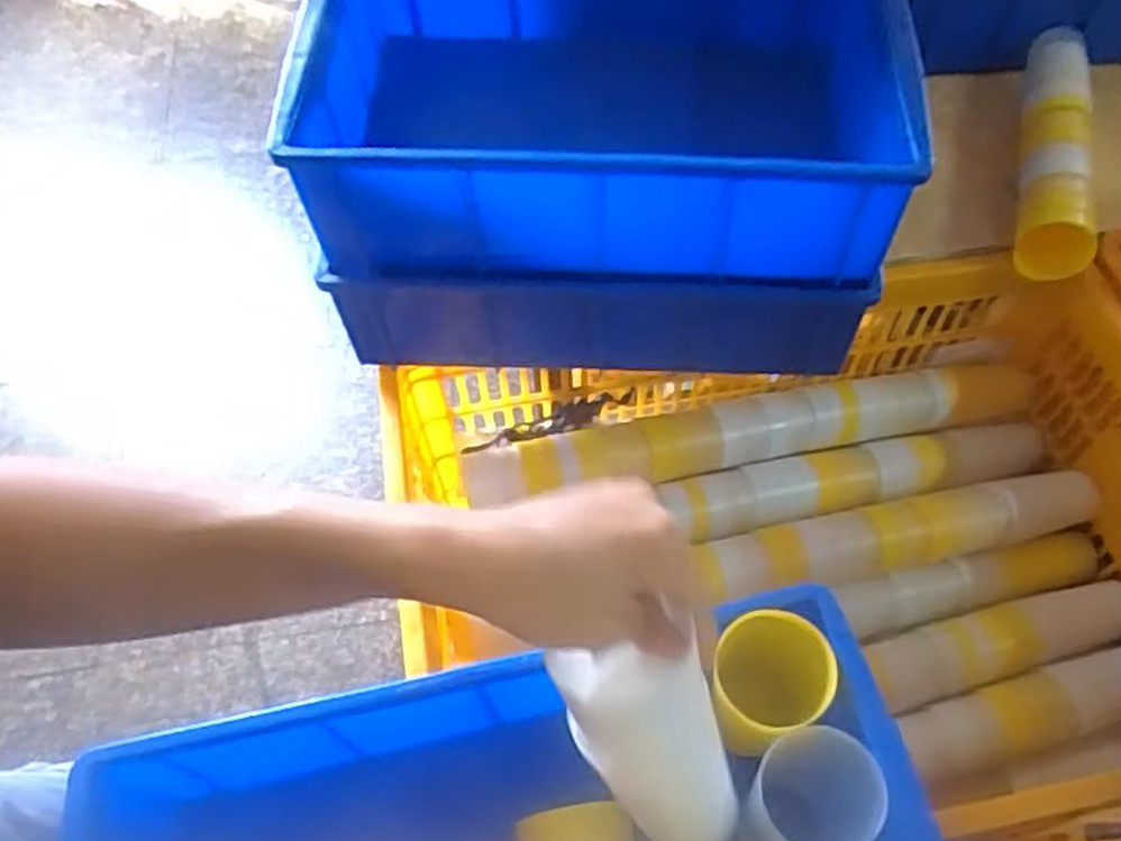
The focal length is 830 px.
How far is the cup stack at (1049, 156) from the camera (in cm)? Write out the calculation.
Endpoints: (1055, 29), (1055, 282)
Real span ≈ 23.7 cm
Apparent span = 282 - 29 = 253 px
Depth = focal length * real span / apparent span = 830 * 23.7 / 253 = 77.8 cm
